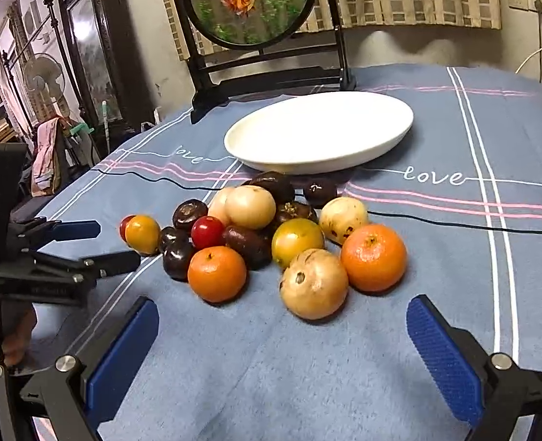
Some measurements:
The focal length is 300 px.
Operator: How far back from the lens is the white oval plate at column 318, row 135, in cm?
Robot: About 40.2 cm.
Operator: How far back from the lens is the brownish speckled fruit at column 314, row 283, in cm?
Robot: About 17.5 cm.
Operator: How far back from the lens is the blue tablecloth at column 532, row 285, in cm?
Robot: About 14.2 cm.
